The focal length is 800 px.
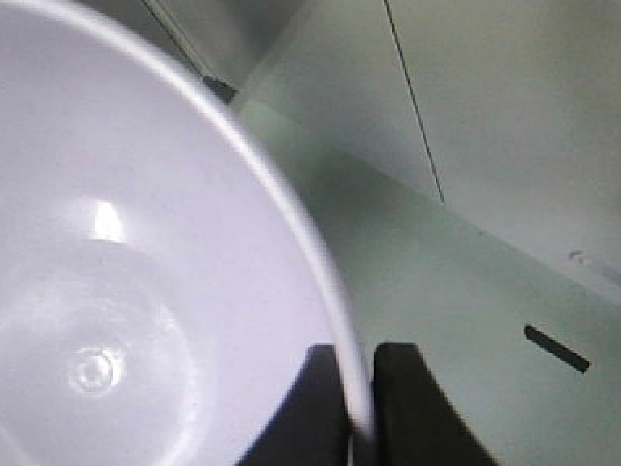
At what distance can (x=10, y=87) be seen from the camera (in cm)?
13.5

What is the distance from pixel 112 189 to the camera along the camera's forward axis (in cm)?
14.8

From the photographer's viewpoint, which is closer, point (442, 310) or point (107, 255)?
point (107, 255)

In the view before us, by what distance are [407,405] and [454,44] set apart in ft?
1.813

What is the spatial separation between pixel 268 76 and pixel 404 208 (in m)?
0.315

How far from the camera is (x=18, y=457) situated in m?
0.162

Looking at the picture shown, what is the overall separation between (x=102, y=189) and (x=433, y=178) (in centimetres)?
84.2

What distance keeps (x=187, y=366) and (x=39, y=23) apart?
7.1 cm

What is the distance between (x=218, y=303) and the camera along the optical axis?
0.148 m

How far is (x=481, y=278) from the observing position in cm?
114.2

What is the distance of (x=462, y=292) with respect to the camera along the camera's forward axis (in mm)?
1143

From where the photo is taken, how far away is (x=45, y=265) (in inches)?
6.27

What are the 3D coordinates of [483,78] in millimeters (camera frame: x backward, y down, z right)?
(-633, -126, 140)

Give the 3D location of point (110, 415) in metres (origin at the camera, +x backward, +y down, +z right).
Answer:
(-0.159, 0.035, -0.038)

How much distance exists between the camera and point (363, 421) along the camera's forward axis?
0.099 m

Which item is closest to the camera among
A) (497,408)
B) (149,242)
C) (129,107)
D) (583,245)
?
(129,107)

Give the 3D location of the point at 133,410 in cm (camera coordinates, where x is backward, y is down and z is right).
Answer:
(-15.9, 3.4, -3.4)

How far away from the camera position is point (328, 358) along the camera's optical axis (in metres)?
0.109

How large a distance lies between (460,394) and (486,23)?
68.1 cm

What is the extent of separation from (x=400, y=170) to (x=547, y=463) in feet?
1.431

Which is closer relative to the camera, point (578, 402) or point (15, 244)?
point (15, 244)

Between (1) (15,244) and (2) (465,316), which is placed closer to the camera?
(1) (15,244)

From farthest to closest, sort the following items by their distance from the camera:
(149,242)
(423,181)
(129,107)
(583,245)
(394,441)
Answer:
(423,181) > (583,245) > (149,242) > (129,107) > (394,441)
